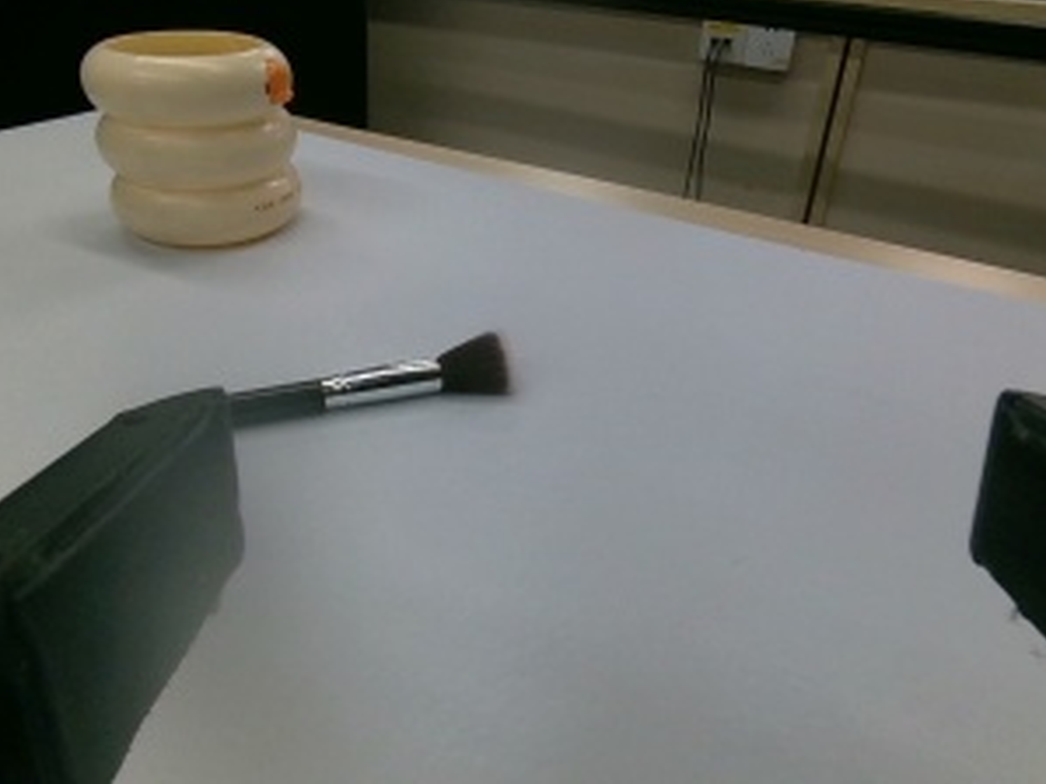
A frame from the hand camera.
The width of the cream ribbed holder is 97 millimeters.
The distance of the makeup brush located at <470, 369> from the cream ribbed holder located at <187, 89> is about 206 millimeters.
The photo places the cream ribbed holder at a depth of 366 millimeters.
